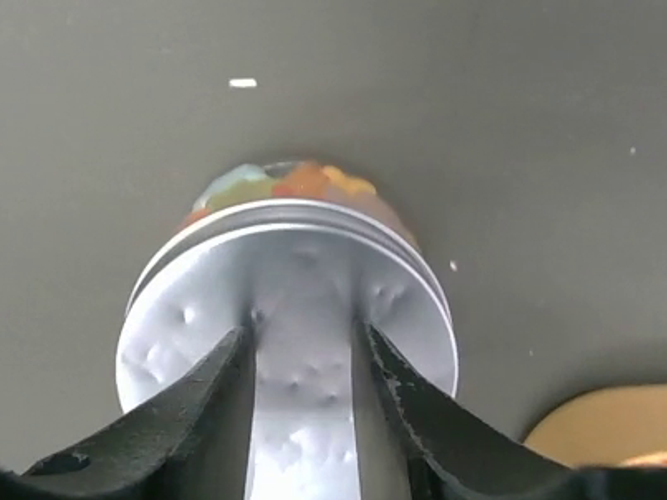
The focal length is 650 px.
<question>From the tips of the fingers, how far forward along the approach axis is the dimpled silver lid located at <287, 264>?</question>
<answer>0.009 m</answer>
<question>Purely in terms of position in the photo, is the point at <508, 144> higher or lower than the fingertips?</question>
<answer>higher</answer>
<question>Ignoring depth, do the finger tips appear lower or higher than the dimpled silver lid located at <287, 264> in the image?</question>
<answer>lower</answer>
